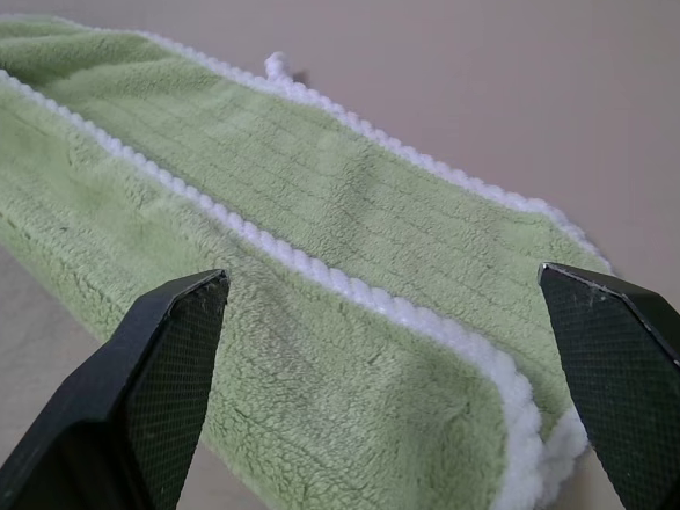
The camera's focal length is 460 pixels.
<question>Okay, the surface at (458, 269) versus the surface at (314, 490): which one's closer to the camera?</question>
<answer>I'd say the surface at (314, 490).</answer>
<question>How much deeper does the surface at (317, 495) sit in the image than the surface at (578, 405)?</question>
<answer>Depth difference is 3.5 cm.</answer>
<question>What is the distance between the camera and the surface at (181, 220)?</question>
<answer>Depth: 17.1 cm.</answer>
<question>how far away is the surface at (168, 85) from the camera in this shot</question>
<answer>The surface at (168, 85) sits about 24.7 cm away.</answer>
